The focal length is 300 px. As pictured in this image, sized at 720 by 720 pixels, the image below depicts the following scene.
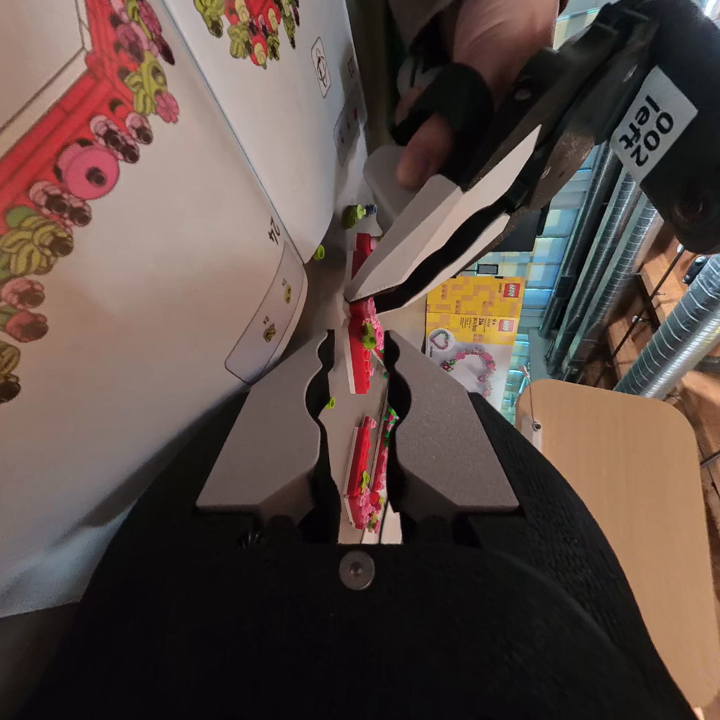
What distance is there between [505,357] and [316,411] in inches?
18.31

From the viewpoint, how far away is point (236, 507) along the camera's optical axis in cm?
6.4

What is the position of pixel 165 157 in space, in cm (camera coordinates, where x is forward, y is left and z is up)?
(7.0, 4.5, 4.7)

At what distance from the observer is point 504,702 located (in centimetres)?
3.8

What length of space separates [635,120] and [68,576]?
0.264 metres

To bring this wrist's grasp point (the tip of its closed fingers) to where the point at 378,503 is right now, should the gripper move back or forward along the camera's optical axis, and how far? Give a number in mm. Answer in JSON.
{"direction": "forward", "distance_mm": 107}

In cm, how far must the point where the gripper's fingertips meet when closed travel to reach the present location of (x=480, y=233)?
8.3

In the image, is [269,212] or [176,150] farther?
[269,212]

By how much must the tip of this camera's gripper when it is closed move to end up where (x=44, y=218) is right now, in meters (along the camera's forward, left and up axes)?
(-0.100, 0.055, 0.011)

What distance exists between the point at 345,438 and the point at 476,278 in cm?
35.3

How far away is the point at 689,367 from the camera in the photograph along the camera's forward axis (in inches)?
111.86

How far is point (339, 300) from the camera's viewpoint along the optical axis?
7.17 inches

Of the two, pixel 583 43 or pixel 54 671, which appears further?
pixel 583 43

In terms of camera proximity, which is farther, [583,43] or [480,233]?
[480,233]

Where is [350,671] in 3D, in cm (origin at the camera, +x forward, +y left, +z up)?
(4.0, 0.1, -4.1)

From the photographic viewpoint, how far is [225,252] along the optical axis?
0.089 meters

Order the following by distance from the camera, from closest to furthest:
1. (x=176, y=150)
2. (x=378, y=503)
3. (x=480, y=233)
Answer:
(x=176, y=150) → (x=480, y=233) → (x=378, y=503)

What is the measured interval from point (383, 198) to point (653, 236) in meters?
5.830

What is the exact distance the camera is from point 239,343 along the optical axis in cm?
9.9

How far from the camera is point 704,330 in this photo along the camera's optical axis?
251.6 centimetres

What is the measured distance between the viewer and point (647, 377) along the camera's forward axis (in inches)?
123.53

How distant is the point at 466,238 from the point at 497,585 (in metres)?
0.156

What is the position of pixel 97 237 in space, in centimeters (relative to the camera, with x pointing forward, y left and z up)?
(6.1, 5.3, 2.5)

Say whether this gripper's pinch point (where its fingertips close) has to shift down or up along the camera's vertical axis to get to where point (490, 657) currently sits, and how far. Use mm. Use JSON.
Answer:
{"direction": "down", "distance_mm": 54}

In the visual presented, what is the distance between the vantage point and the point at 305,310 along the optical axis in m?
0.146

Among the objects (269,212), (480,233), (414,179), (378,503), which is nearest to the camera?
(269,212)
